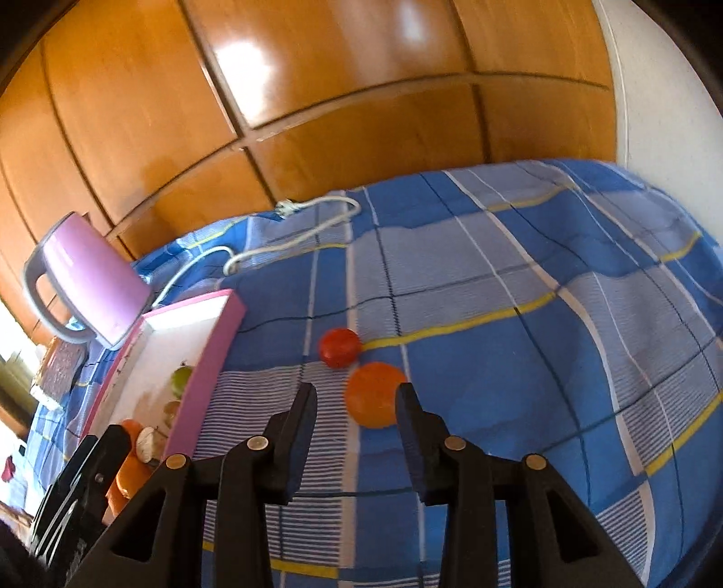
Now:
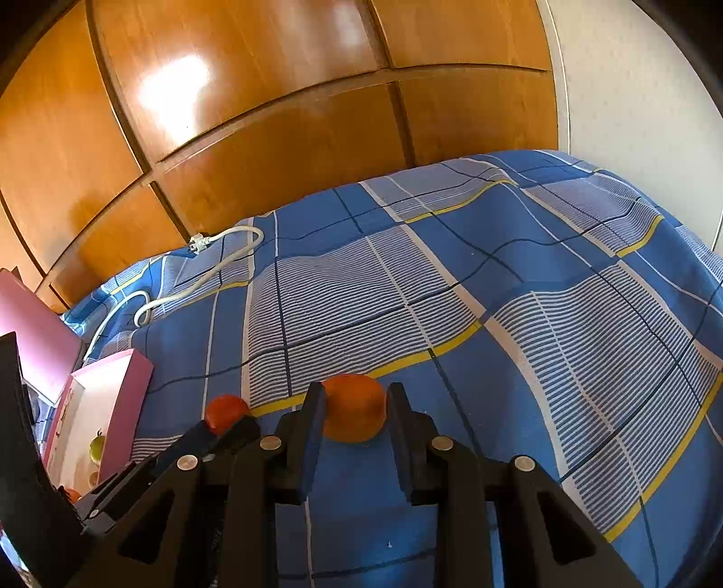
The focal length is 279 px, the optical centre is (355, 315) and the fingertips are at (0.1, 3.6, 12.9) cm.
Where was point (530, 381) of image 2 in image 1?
[593, 335]
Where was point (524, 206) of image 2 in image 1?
[587, 209]
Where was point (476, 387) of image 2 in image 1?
[553, 337]
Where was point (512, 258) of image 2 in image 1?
[578, 247]
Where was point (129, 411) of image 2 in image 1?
[220, 345]
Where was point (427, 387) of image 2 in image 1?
[514, 335]
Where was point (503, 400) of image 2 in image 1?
[574, 346]
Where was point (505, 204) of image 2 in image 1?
[572, 205]
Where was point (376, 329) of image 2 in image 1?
[470, 289]
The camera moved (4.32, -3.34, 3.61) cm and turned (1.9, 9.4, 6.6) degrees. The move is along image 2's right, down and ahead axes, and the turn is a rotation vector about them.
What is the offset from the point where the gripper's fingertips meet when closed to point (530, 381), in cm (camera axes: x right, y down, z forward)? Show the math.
Same point in image 1: (593, 335)
Lens distortion: too large to triangulate
Depth by eye ≈ 12.2 cm
Right of the camera ≈ 9.2 cm
Down from the camera ≈ 3.4 cm
From the fingertips = (right, down, depth) − fingertips = (9.2, 3.4, 12.2) − (0.1, 3.6, 12.9) = (9.1, -0.2, -0.7) cm
Between the fingers? no
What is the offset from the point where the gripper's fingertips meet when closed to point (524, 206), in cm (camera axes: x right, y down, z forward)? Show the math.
Same point in image 1: (587, 209)
Lens distortion: too large to triangulate
Depth by eye ≈ 23.8 cm
Right of the camera ≈ 17.8 cm
Down from the camera ≈ -11.5 cm
From the fingertips = (right, down, depth) − fingertips = (17.8, -11.5, 23.8) − (0.1, 3.6, 12.9) = (17.7, -15.1, 10.9) cm
Between the fingers? no
